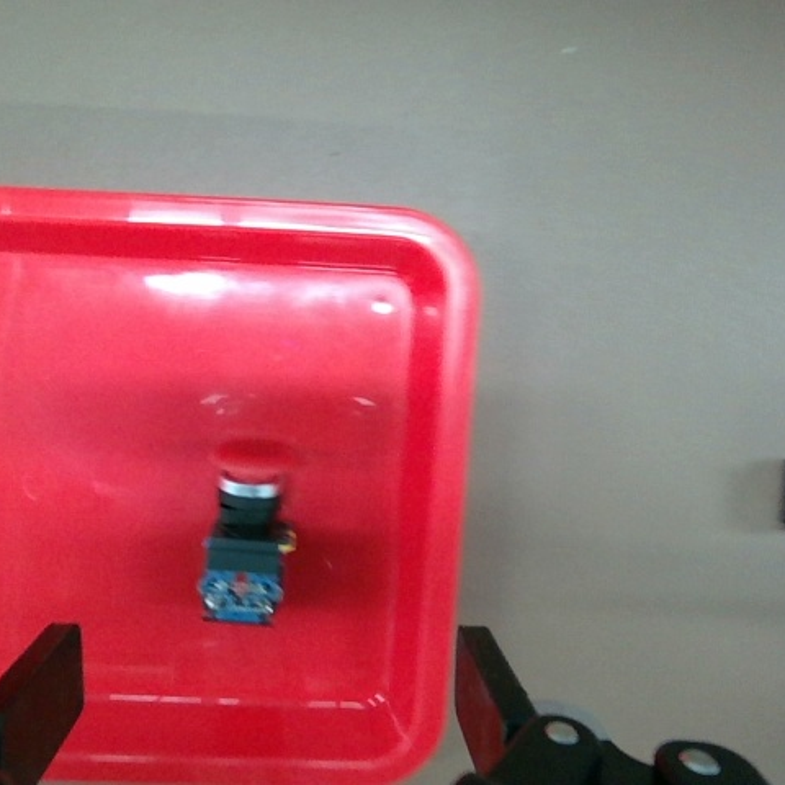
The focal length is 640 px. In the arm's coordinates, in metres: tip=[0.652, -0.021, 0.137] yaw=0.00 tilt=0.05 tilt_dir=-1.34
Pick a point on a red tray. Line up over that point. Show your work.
Red tray: pixel (23, 367)
Spot straight below the gripper: (286, 492)
Gap right in the picture ≈ -0.120 m
Gap up in the picture ≈ 0.061 m
Picture right, in the arm's axes = (cos(yaw), sin(yaw)) = (cos(0.00), sin(0.00)) = (1.000, 0.000)
Picture up, in the arm's axes = (-sin(yaw), cos(yaw)) = (0.000, 1.000)
Move = gap right * picture right + gap up * picture up = -0.120 * (1.000, 0.000) + 0.061 * (0.000, 1.000) = (-0.120, 0.061) m
Target = tip + move = (0.652, -0.021) + (-0.120, 0.061) = (0.532, 0.040) m
Length of the move = sqrt((-0.120)^2 + 0.061^2) = 0.135 m
Already lined up (within 0.02 m)? 0.135 >= 0.02, so no
